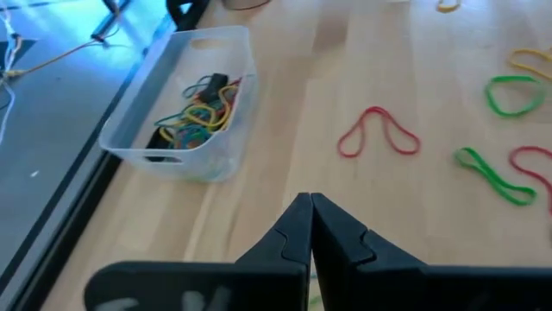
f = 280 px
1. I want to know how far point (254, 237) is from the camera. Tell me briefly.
In camera coordinates, point (254, 237) has a depth of 28.8 centimeters.
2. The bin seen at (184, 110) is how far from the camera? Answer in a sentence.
From the viewpoint of this photo, the bin seen at (184, 110) is 39.1 centimeters away.
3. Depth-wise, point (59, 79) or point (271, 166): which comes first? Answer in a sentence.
Weighing point (59, 79) against point (271, 166) for camera distance, the nearer is point (271, 166).
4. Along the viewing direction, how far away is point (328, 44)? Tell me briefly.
The picture puts point (328, 44) at a depth of 42.7 centimeters.
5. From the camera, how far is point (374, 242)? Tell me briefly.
The distance between the lens and point (374, 242) is 6.7 centimeters.
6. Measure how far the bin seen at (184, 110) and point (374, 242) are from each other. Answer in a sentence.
In the real scene, the bin seen at (184, 110) and point (374, 242) are separated by 37.0 centimeters, point to point.
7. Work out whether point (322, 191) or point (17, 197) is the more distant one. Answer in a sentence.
Comparing how far point (322, 191) and point (17, 197) are from the camera, the farther is point (17, 197).
